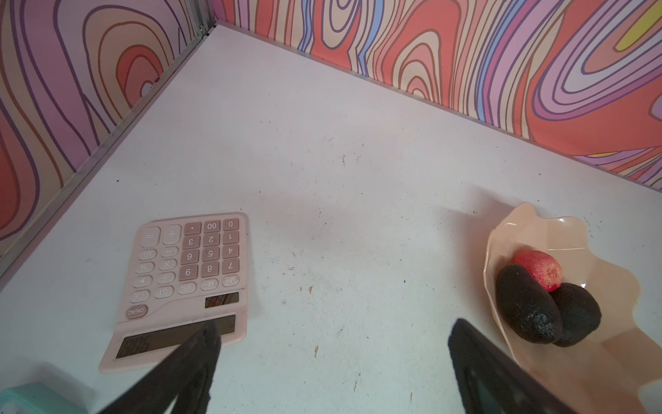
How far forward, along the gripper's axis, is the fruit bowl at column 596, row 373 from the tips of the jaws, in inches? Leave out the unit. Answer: 4.3
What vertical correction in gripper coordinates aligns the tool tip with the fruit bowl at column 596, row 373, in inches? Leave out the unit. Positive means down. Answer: 9.1
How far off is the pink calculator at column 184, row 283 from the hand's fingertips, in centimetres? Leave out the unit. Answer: 22.3
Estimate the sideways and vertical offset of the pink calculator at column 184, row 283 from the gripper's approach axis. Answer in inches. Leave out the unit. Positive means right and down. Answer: -6.2, 3.8
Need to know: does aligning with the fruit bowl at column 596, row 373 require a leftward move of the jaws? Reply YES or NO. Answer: NO
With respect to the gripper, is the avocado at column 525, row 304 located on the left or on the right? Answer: right
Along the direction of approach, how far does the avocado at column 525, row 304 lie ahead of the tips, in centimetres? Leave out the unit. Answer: 14.2
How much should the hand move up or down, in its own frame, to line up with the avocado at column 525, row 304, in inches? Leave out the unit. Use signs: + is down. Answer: 5.8
